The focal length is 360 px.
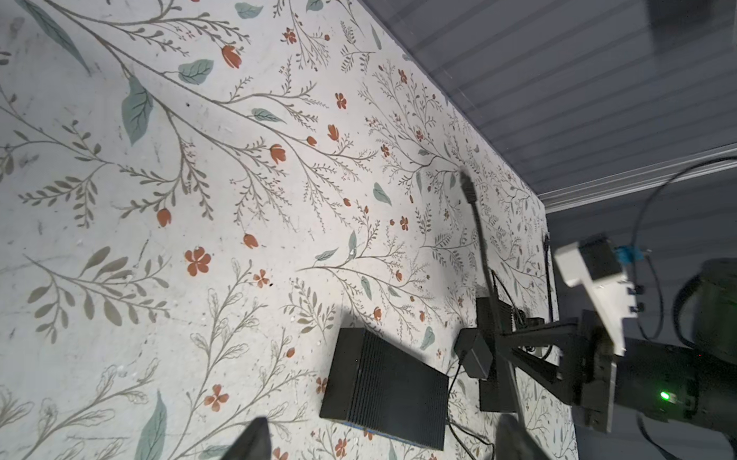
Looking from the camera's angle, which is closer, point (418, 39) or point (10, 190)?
point (10, 190)

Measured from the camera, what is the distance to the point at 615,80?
0.565m

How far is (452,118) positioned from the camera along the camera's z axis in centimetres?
56.9

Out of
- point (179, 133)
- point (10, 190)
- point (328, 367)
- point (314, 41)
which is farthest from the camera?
point (314, 41)

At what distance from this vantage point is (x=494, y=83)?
0.591 meters

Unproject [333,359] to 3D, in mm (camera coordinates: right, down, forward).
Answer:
(-28, 99, 292)

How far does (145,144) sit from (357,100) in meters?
0.223

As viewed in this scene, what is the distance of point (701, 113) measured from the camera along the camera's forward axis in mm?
622

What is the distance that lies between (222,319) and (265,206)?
8.4cm

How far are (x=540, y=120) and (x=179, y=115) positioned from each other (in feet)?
2.068

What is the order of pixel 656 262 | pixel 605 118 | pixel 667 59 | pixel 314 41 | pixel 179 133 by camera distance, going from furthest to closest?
1. pixel 656 262
2. pixel 605 118
3. pixel 667 59
4. pixel 314 41
5. pixel 179 133

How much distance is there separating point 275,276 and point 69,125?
0.142 metres

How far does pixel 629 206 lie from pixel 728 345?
0.675 meters

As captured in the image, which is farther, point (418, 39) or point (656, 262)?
point (656, 262)

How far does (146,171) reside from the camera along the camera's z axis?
21.7 centimetres

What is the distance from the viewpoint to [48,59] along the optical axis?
0.631ft

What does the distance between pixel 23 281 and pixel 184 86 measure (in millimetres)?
140

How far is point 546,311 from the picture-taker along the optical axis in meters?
0.757

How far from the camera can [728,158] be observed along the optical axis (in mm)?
644

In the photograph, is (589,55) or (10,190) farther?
(589,55)

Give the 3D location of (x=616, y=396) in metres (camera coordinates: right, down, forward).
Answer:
(0.214, 0.135, 0.298)

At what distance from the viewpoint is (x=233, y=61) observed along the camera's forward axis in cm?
27.8

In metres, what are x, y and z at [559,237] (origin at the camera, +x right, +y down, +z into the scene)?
(0.494, 0.018, 0.901)
